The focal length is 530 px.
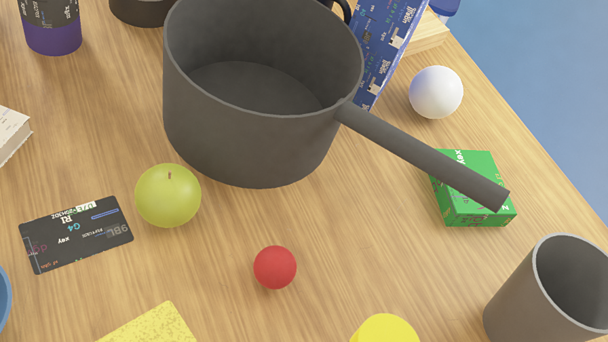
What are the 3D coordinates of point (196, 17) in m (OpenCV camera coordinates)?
(-0.116, -0.166, 0.571)

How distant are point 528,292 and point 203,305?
0.28 metres

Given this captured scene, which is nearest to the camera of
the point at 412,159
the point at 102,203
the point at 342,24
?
the point at 412,159

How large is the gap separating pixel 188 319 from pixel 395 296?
19.9 centimetres

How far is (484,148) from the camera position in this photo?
0.68m

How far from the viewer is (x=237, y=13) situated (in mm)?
604

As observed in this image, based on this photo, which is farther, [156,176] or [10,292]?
[156,176]

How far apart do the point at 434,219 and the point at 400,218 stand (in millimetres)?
41

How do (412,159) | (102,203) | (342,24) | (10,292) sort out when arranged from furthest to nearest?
1. (342,24)
2. (102,203)
3. (412,159)
4. (10,292)

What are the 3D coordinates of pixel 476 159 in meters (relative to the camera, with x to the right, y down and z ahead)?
(0.202, -0.013, 0.620)

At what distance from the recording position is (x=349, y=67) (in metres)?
0.57

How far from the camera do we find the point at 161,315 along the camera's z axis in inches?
16.26

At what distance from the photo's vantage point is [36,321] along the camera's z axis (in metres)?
0.43

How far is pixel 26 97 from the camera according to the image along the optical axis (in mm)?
555

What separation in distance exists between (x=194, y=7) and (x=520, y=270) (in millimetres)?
411

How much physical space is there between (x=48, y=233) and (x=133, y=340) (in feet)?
0.47

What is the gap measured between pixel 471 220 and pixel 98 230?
0.38m

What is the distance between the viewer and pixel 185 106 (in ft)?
1.61

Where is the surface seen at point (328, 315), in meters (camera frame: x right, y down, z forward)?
(0.022, 0.133, 0.489)

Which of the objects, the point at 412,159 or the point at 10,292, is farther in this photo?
the point at 412,159

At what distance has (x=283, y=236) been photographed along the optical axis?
52.8cm

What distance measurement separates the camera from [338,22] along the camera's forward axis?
57.6 cm

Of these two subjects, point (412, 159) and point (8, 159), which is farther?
point (8, 159)
